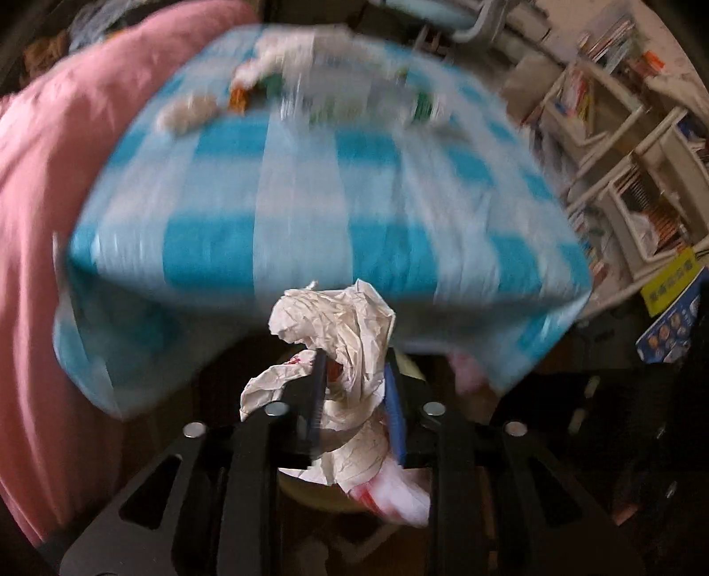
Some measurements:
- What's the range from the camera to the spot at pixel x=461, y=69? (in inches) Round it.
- 16 inches
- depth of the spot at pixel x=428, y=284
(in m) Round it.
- 0.17 meters
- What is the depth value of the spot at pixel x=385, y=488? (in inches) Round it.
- 5 inches
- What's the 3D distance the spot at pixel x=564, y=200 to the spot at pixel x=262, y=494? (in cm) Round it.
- 104 centimeters
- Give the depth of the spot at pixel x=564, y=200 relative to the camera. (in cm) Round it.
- 69 centimeters
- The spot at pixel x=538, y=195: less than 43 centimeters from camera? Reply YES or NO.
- YES
